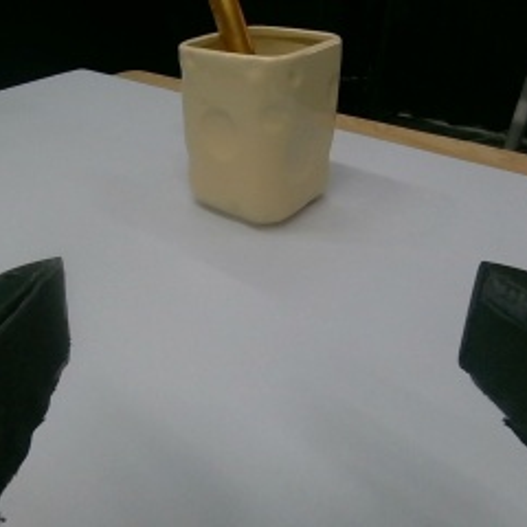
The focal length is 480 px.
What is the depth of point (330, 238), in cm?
31.3
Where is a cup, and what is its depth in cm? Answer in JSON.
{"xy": [258, 97], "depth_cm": 26.8}
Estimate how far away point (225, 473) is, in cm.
18.3
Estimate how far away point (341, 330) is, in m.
0.244
